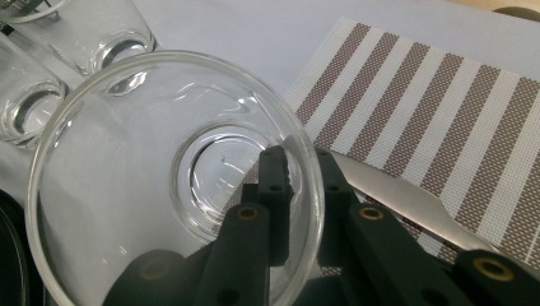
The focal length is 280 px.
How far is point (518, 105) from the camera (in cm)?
16.8
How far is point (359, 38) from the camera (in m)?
0.210
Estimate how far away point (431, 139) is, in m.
0.171
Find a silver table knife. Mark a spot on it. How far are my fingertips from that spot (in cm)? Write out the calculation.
Where the fingertips would meet: at (291, 168), depth ≈ 11.2 cm
Silver table knife: at (406, 202), depth ≈ 15.8 cm
Forward = object depth − fingertip depth = 15.8 − 11.2 = 4.6 cm
Right of the fingertips ≈ 7.0 cm
Down from the fingertips ≈ 2.2 cm
Distance = √(forward² + right² + down²) = √(4.6² + 7.0² + 2.2²) = 8.7 cm
